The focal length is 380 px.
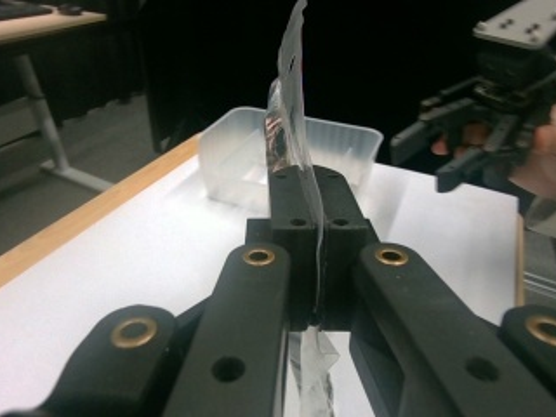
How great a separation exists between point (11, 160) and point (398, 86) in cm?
197.9

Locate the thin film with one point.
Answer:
(294,105)

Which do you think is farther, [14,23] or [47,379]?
[14,23]

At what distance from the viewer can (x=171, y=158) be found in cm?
67.5

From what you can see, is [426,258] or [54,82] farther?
[54,82]

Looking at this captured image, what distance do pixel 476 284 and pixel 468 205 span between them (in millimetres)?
166

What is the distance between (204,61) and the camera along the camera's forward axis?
1.283 metres

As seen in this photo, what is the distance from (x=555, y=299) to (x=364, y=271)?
152.4 cm

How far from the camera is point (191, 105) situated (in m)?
1.411

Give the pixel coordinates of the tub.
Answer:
[242,157]

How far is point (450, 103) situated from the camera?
0.347 m

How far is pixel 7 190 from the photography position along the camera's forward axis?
1.743m

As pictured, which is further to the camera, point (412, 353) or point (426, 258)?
point (426, 258)

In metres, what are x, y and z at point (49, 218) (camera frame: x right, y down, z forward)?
(-0.962, 0.040, 1.584)

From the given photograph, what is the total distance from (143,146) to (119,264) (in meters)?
1.814

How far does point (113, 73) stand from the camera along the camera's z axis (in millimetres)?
2502

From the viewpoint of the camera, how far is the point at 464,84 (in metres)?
0.352

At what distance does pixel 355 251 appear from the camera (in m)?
0.086

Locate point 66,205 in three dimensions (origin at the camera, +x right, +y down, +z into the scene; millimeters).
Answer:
(-927, -11, 1654)
